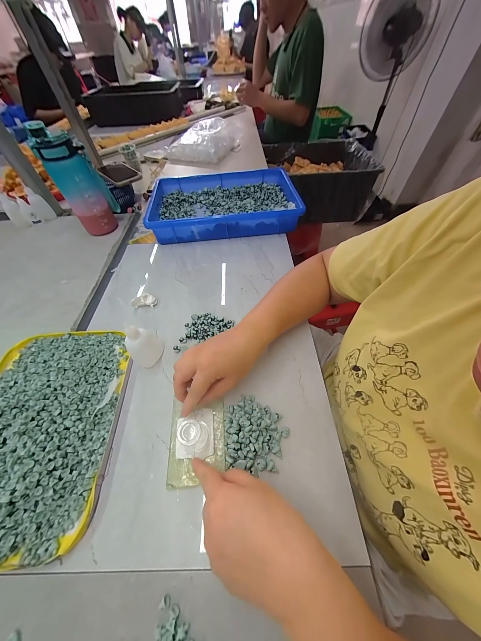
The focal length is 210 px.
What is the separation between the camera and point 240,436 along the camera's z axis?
25.7 cm

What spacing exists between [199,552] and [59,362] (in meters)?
0.30

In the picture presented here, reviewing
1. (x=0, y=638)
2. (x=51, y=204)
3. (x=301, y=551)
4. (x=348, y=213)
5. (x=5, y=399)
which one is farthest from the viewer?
(x=348, y=213)

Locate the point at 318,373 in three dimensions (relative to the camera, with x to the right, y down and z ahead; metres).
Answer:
(0.118, 0.080, 0.320)

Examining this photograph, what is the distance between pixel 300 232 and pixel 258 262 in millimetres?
825

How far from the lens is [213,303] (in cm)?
40.5

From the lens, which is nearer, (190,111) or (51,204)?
(51,204)

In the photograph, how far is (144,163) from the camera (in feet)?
2.79

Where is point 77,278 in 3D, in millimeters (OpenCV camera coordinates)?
(-356, -92, 463)

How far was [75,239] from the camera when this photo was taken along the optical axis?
0.55m

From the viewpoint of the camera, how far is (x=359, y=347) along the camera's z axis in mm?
282

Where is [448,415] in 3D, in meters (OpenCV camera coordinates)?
(0.176, 0.080, 0.180)

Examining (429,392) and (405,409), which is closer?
(429,392)

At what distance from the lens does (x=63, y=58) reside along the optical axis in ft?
4.58

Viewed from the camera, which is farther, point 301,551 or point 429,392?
point 429,392

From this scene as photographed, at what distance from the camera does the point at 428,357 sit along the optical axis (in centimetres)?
20.2

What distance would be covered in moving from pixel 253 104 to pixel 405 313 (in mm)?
1510

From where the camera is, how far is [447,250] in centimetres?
19.2

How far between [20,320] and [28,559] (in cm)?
36.1

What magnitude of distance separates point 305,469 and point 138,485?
199mm

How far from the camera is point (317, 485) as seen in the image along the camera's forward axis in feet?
0.81

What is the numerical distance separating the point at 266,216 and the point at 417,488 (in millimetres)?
499

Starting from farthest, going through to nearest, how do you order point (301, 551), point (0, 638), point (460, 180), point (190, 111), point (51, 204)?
point (460, 180) → point (190, 111) → point (51, 204) → point (0, 638) → point (301, 551)
